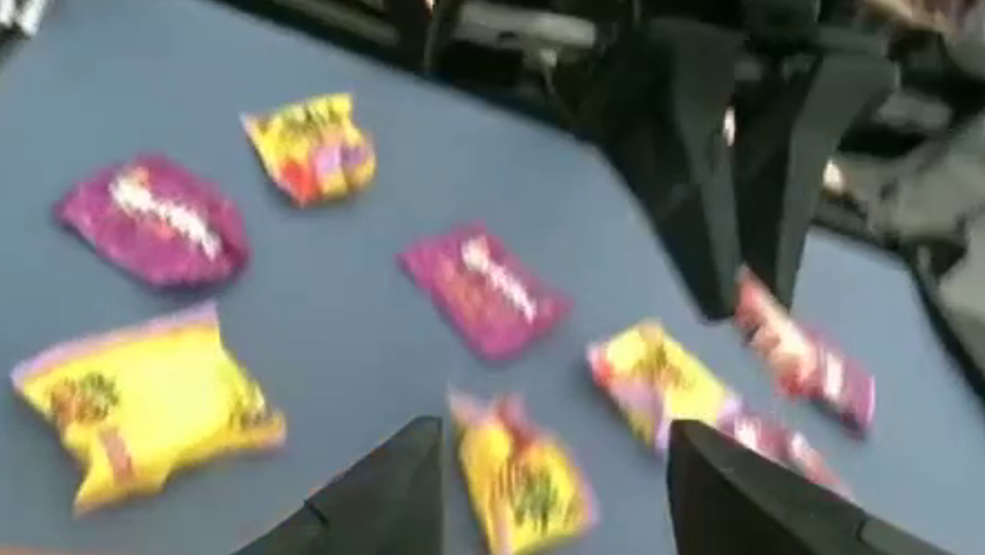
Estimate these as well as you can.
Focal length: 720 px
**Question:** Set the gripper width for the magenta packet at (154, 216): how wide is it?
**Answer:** 80mm

